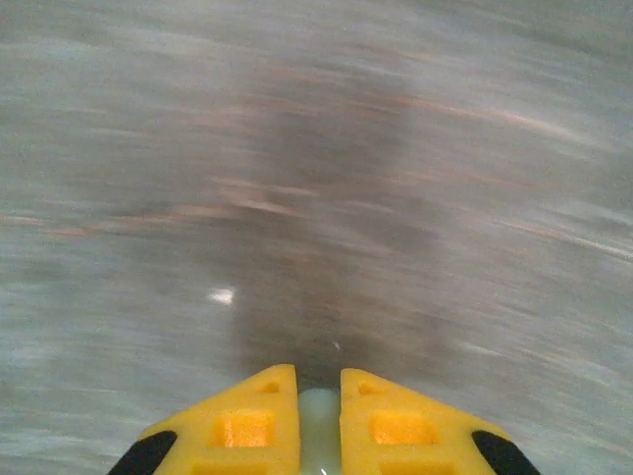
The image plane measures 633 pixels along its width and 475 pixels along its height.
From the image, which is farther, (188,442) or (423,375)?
(423,375)

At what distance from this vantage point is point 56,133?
82mm

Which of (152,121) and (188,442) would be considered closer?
(188,442)

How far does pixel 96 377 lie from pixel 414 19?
11.0 cm

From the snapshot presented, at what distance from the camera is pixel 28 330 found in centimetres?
9.7

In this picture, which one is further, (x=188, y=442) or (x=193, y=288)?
(x=193, y=288)

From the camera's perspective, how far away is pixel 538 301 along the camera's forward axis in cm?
9.0

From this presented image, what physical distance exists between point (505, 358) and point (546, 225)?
0.034 meters

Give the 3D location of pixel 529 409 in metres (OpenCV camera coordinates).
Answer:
(0.054, 0.043, 0.099)

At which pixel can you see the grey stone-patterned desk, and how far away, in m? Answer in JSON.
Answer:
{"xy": [400, 149], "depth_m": 0.081}

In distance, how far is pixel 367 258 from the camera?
0.088m

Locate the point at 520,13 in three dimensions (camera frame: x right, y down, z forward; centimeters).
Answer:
(3.8, -4.1, 7.2)

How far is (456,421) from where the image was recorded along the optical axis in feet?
0.218

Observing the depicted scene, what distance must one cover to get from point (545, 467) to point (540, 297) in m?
0.051

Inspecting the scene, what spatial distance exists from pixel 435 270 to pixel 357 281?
18 millimetres

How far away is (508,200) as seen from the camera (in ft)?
0.272

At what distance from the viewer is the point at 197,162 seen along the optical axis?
8.3cm

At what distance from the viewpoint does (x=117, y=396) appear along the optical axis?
0.102 meters
